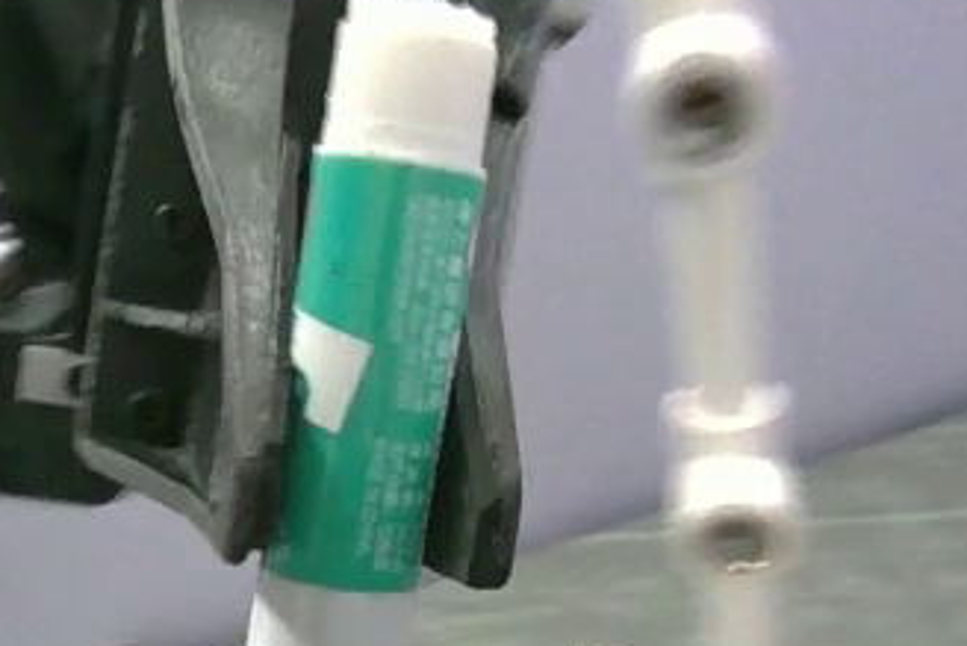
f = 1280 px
> gripper aperture needed for the green label?
a: 3.3 centimeters
b: 1.7 centimeters
b
> What's the distance from my viewpoint to the green label?
a: 13.7 centimeters
b: 29.7 centimeters
a
> The green label: how long?
a: 4.7 centimeters
b: 2.3 centimeters
a
> Find the distance between the glue stick and the camera.
a: 7.3 centimeters
b: 3.9 centimeters
c: 2.1 centimeters
d: 13.5 centimeters
d
> Distance of the glue stick at (411, 63) relative to the green label at (393, 210)?
1.5 centimeters.
